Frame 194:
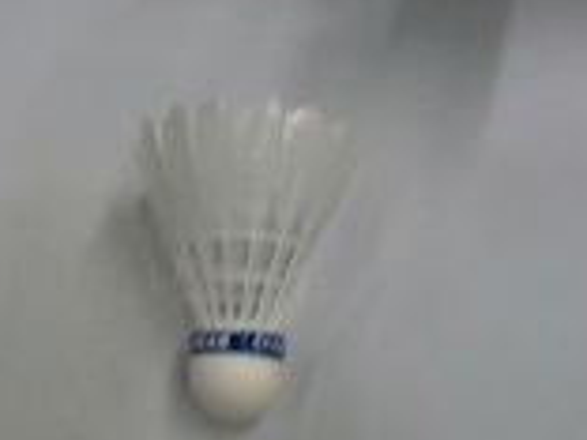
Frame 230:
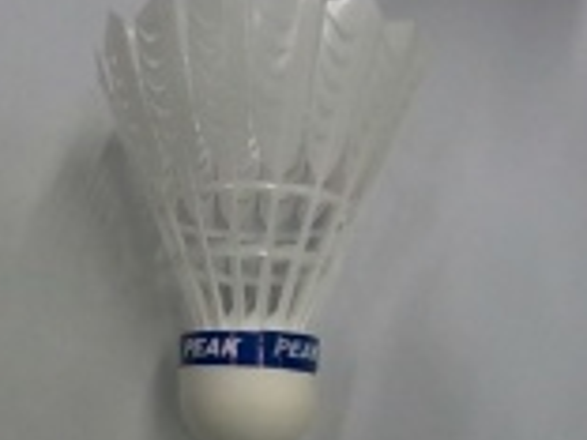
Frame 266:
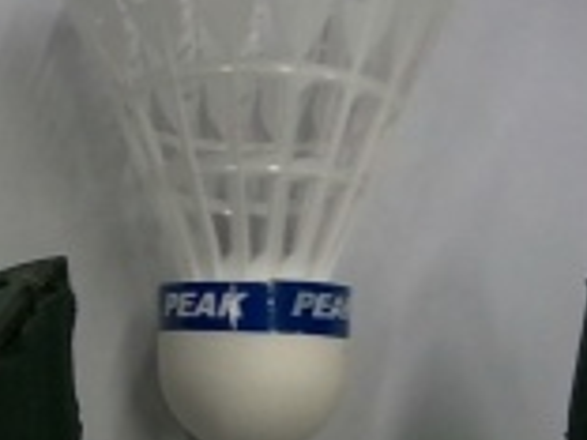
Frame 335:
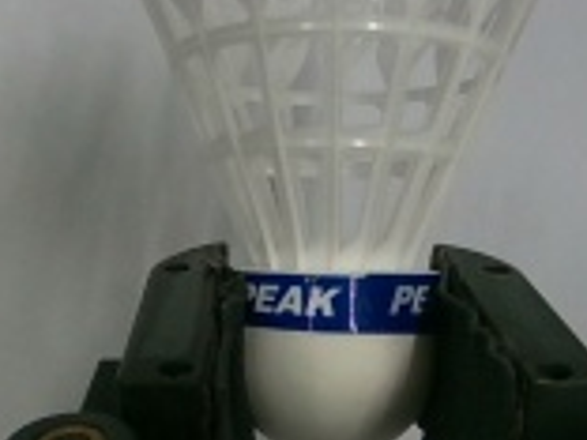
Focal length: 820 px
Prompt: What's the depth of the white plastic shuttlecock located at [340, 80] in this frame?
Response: About 8.4 centimetres

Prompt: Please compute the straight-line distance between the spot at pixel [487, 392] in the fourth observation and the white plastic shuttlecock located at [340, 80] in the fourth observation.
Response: About 3.4 centimetres

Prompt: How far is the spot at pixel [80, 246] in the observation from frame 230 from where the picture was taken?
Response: About 17.7 centimetres

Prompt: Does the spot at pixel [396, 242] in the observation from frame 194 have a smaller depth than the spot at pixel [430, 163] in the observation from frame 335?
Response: No

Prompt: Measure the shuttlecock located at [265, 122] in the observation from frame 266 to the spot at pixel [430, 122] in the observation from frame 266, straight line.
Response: About 5.1 centimetres

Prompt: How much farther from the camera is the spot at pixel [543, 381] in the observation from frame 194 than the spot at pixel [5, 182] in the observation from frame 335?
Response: 8.5 centimetres

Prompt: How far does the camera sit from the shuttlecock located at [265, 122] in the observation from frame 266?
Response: About 10.1 centimetres

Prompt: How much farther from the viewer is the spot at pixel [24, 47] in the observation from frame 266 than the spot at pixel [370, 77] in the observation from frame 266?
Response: About 3.9 centimetres

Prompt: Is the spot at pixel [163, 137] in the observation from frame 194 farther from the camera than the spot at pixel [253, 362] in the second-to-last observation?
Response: Yes

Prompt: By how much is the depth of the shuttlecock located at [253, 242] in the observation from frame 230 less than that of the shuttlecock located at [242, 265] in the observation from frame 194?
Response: 7.2 centimetres

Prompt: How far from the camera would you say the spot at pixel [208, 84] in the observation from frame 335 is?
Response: About 8.8 centimetres

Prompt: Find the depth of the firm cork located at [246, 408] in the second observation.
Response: About 14.0 centimetres

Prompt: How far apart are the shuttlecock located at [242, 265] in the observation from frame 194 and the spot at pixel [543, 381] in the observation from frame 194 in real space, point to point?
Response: About 9.6 centimetres

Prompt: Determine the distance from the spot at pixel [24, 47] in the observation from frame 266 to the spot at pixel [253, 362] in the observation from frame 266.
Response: About 7.6 centimetres

